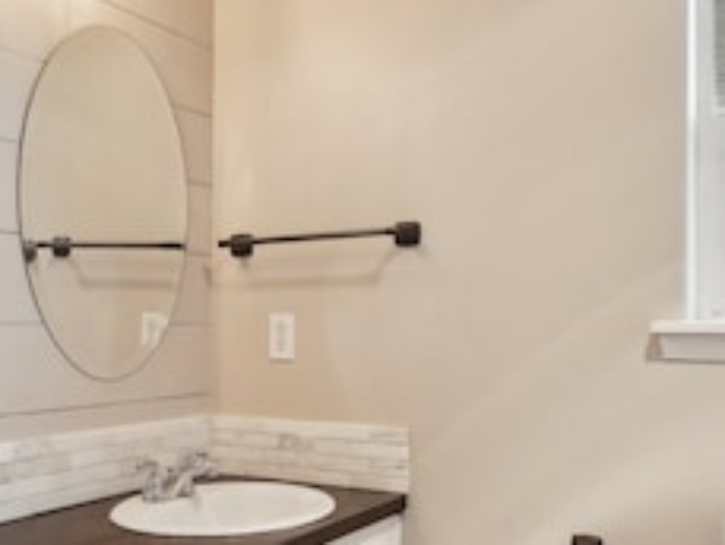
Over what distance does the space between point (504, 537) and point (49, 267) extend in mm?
1141

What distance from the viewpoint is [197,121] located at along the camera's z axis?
238 cm

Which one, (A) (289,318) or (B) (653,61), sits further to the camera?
(A) (289,318)

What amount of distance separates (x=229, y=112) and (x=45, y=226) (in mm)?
686

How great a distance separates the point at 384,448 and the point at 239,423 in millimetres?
415

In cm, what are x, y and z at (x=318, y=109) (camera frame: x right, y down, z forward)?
(-11, -40, 230)

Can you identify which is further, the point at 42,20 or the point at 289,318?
the point at 289,318

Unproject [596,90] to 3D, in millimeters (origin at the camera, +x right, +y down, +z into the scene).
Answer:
(492, -378, 1969)

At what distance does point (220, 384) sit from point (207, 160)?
1.93ft

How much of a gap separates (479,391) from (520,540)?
0.34 m

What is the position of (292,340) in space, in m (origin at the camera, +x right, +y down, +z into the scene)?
(-0.18, 0.17, 2.27)

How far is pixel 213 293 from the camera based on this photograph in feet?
7.83

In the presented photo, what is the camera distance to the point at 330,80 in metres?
2.29

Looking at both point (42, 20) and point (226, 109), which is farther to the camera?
point (226, 109)

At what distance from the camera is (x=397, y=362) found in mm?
2144

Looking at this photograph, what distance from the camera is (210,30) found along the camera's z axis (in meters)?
2.44

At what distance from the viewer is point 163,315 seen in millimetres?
2203

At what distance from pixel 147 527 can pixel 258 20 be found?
1326mm

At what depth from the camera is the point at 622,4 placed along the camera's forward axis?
6.43 ft

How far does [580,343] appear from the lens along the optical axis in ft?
6.38

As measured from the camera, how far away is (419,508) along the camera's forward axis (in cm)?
209
